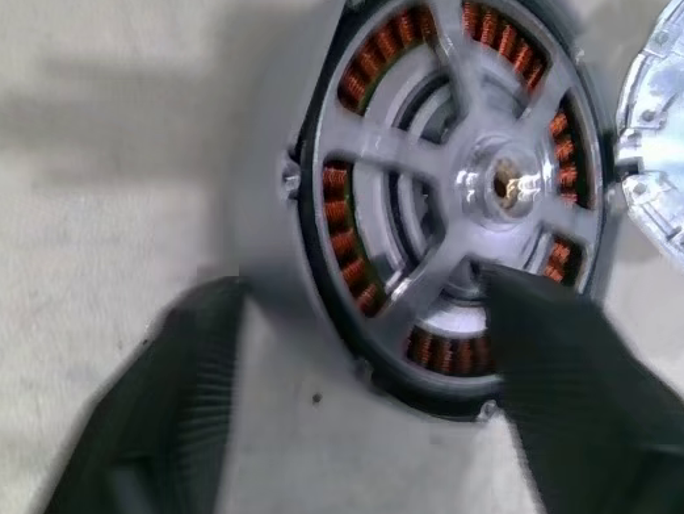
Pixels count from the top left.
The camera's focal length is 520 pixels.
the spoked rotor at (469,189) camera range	4.2 in
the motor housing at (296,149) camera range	3.6 in
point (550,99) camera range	4.8 in
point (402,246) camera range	4.2 in
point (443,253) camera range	4.2 in
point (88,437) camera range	2.6 in
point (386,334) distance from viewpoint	3.9 in
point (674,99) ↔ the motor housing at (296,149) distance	3.7 in
